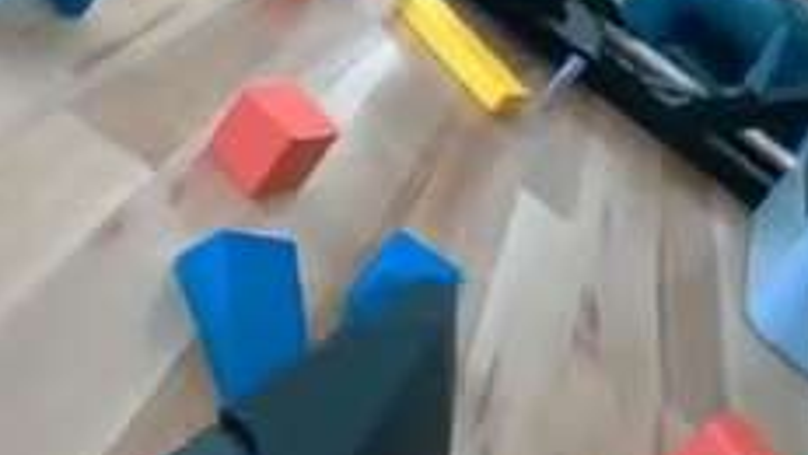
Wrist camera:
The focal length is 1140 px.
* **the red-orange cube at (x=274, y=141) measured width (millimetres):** 40
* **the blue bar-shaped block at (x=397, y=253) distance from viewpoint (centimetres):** 40
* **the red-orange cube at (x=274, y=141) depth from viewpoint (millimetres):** 417
